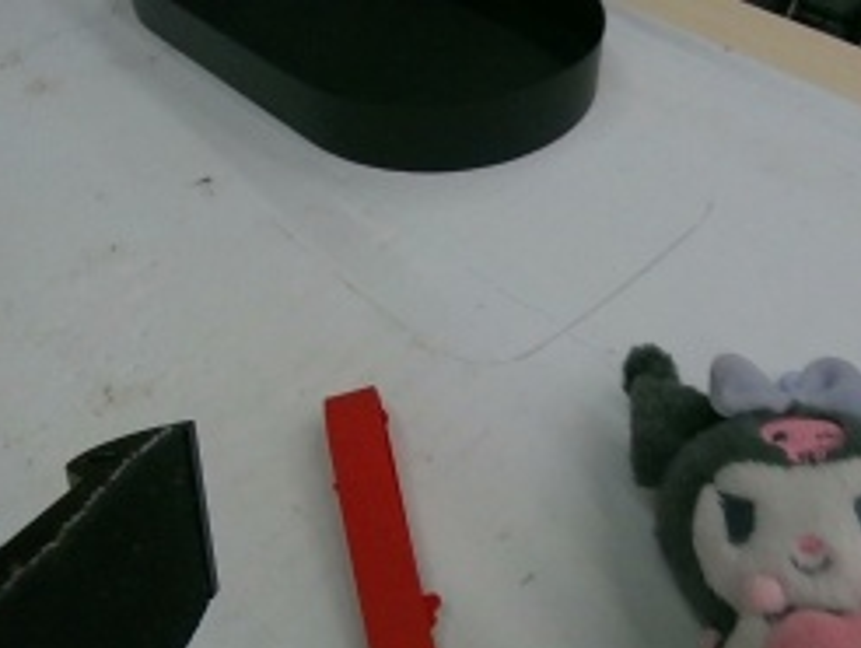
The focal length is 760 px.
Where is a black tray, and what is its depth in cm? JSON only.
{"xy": [393, 71], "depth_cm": 36.7}
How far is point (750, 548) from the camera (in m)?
0.16
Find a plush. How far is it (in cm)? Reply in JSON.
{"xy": [803, 579], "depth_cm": 15.8}
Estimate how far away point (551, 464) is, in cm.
23.1
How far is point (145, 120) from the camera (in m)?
0.35
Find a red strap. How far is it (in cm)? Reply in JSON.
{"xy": [379, 534], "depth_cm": 20.2}
